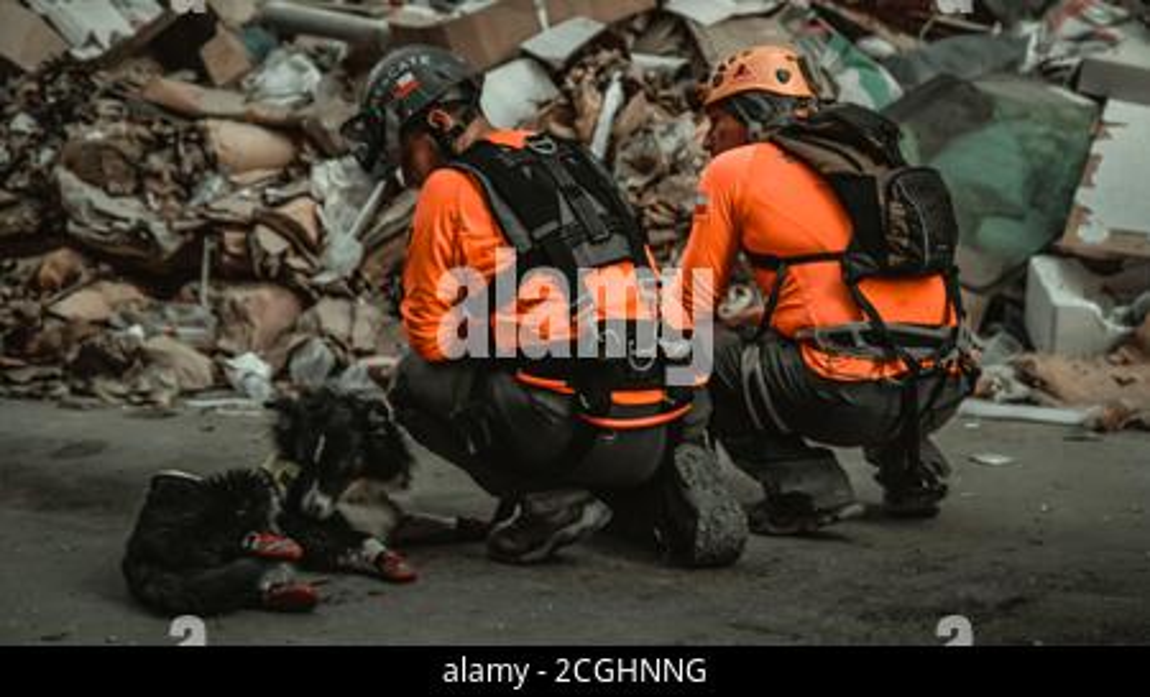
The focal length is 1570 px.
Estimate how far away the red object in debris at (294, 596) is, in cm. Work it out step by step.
Edge pixels: (262, 598), (320, 598)
Real size ≈ 13.9 cm
Apparent size = 320 - 262 = 58 px
Depth = focal length * real size / apparent size = 1570 * 13.9 / 58 = 376.3 cm
